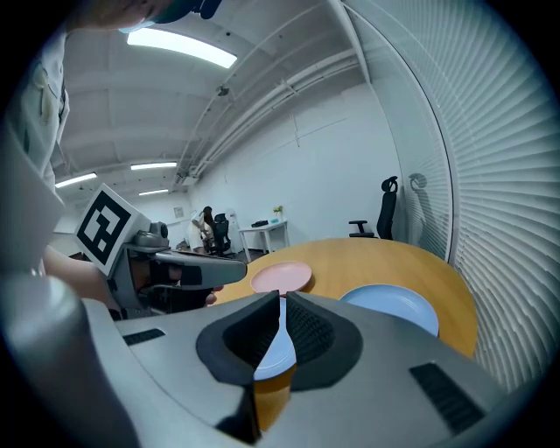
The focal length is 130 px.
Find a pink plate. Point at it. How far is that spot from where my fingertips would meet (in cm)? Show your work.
Where the fingertips would meet: pixel (273, 288), depth: about 10.7 cm
Pink plate: pixel (282, 276), depth: about 57.7 cm
Ahead = object depth - fingertip depth = 57.7 - 10.7 = 47.0 cm
Right of the fingertips: about 1.1 cm
Down from the fingertips: about 17.7 cm
Distance = sqrt(ahead^2 + right^2 + down^2) = sqrt(47.0^2 + 1.1^2 + 17.7^2) = 50.2 cm
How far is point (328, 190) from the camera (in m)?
2.04
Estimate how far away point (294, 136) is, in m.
2.18
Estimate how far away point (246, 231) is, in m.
2.63
